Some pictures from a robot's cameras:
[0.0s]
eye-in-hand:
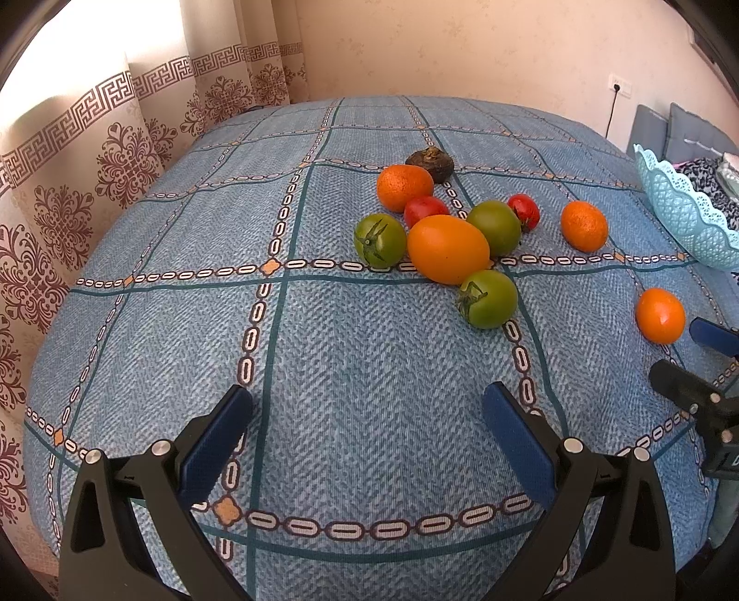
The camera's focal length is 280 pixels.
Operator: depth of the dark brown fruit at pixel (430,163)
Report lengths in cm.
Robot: 20.6
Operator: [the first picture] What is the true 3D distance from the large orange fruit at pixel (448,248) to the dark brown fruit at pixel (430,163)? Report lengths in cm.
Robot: 11.6
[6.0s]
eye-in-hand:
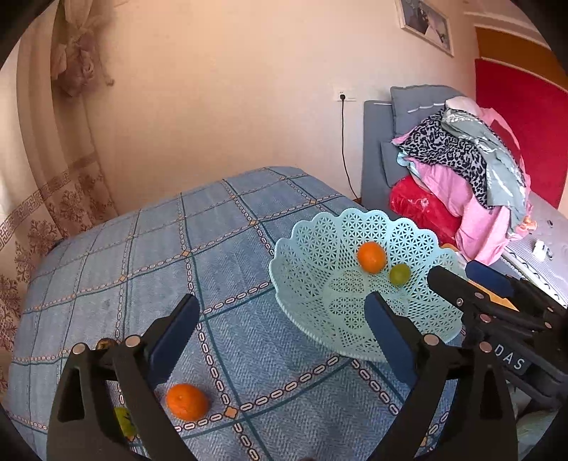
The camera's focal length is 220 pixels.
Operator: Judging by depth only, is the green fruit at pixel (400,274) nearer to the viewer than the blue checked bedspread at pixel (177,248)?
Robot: Yep
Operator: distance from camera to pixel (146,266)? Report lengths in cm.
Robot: 31.5
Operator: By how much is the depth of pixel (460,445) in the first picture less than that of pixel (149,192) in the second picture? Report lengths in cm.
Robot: 94.9
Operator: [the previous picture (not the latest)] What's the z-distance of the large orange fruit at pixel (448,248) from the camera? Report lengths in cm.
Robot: 13.1
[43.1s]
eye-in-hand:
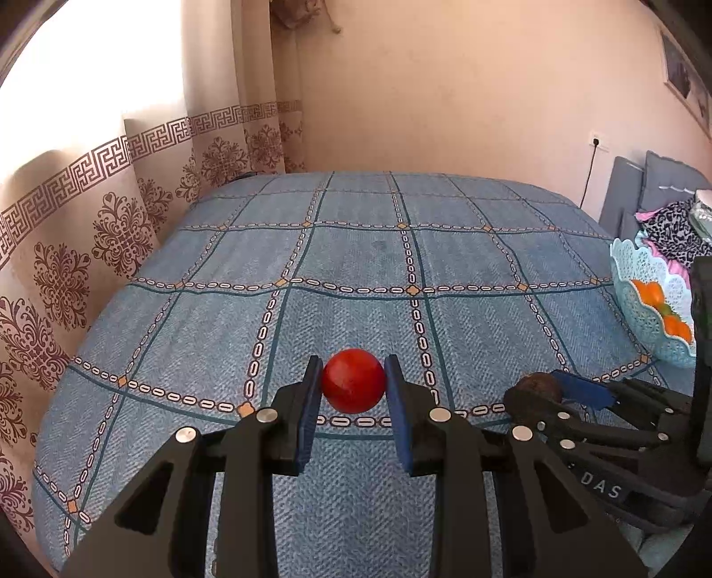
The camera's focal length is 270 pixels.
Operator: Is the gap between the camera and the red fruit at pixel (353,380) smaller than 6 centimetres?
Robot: Nope
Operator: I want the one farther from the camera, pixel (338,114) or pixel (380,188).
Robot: pixel (338,114)
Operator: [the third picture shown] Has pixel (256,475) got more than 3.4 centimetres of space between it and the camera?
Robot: Yep
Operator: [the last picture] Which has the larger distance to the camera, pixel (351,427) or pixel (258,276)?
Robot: pixel (258,276)
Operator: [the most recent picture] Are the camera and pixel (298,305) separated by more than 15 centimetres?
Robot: Yep
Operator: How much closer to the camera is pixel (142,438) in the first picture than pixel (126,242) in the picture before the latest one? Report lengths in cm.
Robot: 28.0
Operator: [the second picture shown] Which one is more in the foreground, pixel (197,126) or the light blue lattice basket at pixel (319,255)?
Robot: light blue lattice basket at pixel (319,255)
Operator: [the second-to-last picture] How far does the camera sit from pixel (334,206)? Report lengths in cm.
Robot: 40.1
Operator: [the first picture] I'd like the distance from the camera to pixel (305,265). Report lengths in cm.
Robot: 15.7
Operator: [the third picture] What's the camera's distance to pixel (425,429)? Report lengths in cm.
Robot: 7.4
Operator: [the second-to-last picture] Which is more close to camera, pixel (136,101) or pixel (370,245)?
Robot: pixel (370,245)
